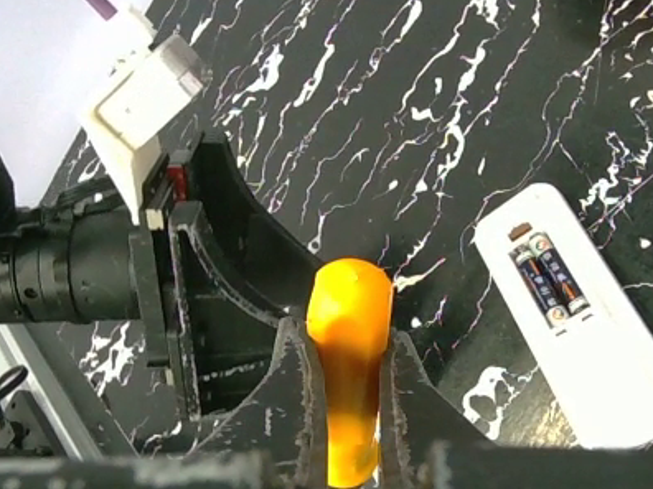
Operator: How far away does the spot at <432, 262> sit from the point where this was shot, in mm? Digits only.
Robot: 360
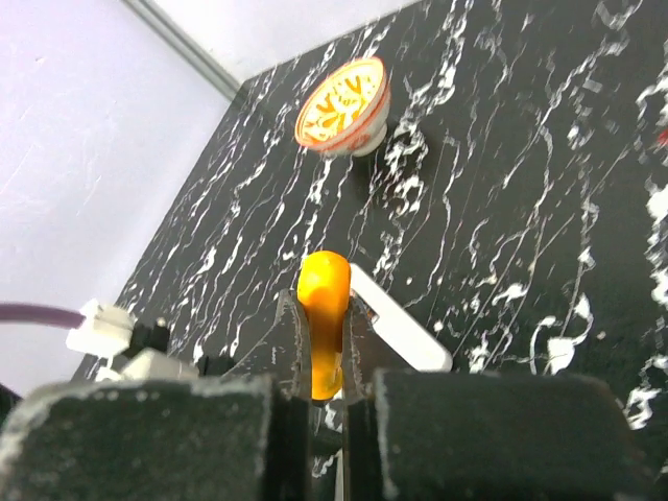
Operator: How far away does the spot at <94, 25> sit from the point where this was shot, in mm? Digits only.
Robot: 682
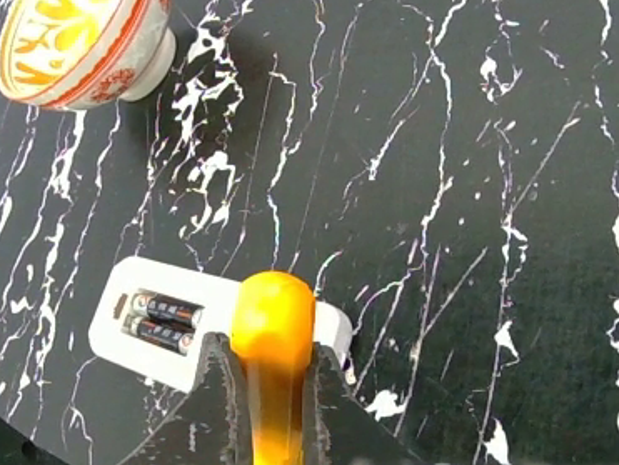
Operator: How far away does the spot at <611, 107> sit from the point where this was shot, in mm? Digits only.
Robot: 218
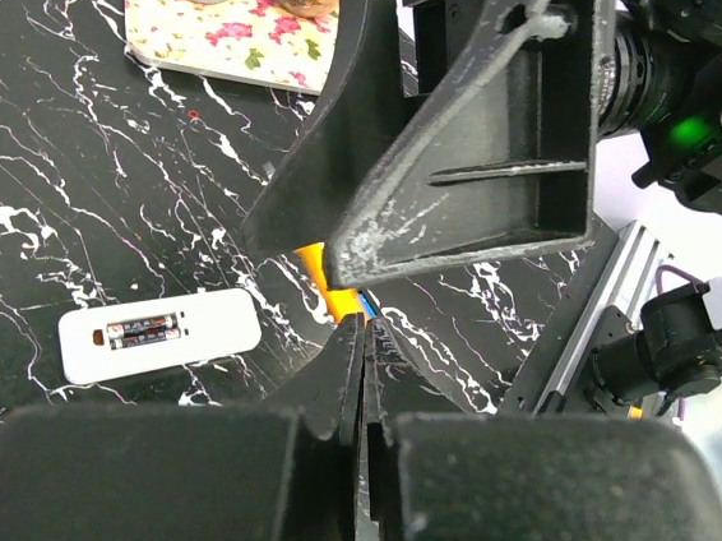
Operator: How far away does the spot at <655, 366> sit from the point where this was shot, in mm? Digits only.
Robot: 466
